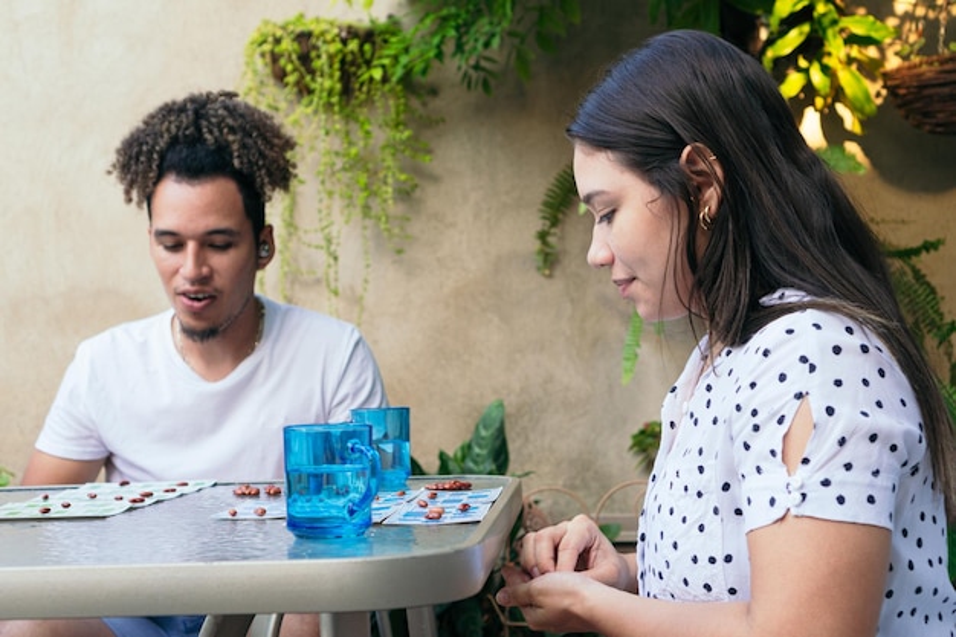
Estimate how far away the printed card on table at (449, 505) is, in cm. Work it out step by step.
Opposite edges: (382, 523), (501, 488)
Physical span ≈ 16.7 cm
Span in pixels = √((501 - 382)² + (523 - 488)²) = 124 px
Focal length ≈ 1160 px
Distance from the camera = focal length · physical span / span in pixels = 1160 · 16.7 / 124 = 156.2 cm
